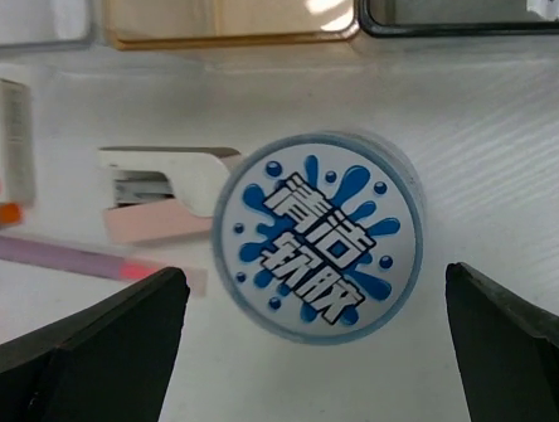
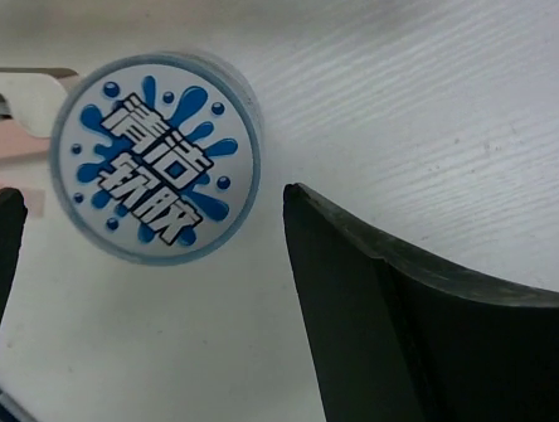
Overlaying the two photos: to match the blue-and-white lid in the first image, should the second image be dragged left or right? right
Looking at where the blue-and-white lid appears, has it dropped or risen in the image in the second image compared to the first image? risen
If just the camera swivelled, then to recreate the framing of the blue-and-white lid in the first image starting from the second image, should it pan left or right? left
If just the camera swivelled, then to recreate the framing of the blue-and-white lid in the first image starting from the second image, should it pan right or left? left
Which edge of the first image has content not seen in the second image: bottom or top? top
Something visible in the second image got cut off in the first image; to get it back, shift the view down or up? down
